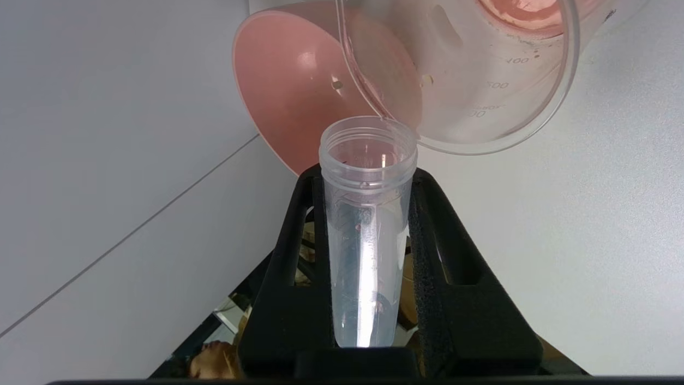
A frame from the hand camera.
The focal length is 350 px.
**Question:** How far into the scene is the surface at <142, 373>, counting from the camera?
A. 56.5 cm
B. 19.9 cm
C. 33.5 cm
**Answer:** A.

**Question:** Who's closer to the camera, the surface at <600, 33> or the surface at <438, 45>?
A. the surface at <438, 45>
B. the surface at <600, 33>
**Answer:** B.

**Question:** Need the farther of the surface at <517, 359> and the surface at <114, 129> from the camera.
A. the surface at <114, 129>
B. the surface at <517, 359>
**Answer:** A.

